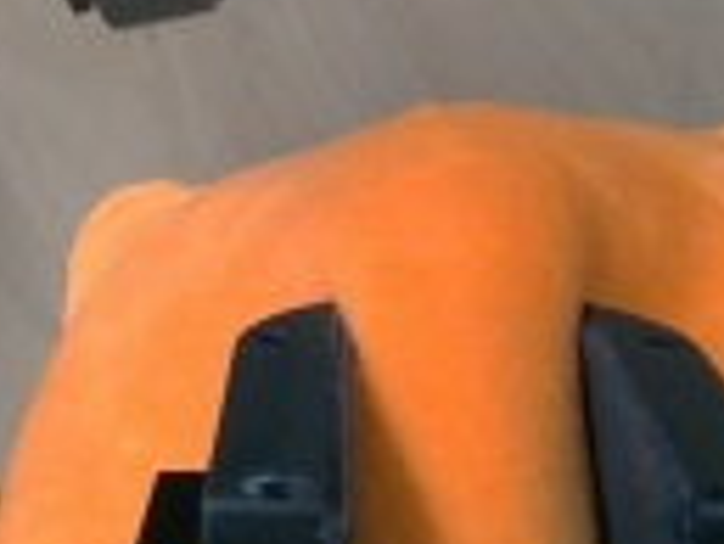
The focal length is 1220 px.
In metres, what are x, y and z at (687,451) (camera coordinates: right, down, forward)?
(0.020, 0.011, 0.077)

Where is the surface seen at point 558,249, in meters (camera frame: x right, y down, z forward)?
(0.017, -0.002, 0.109)

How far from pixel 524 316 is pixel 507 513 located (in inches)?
0.74

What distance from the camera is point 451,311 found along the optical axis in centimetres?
9.8

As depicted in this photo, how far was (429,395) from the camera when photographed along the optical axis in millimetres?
92

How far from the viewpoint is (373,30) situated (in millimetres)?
308

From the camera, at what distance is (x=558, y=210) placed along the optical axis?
115mm

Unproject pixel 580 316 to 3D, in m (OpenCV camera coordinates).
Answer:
(0.019, 0.004, 0.105)

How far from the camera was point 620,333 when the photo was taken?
0.096 meters

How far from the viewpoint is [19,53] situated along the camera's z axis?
179 millimetres

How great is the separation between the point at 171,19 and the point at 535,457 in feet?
0.377

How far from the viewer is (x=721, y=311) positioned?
11.4 cm

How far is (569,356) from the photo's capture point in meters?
0.098

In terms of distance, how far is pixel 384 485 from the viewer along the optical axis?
0.088 meters
